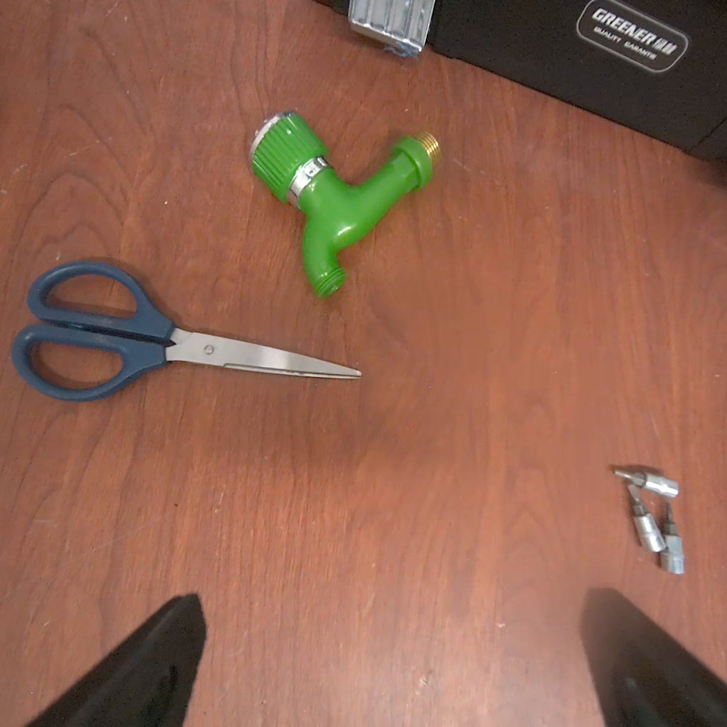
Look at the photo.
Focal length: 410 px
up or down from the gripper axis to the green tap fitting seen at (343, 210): up
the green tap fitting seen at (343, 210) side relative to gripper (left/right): left
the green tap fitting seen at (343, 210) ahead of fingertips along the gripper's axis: 167 mm
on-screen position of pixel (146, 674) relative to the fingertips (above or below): below
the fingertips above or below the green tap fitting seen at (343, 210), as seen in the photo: below
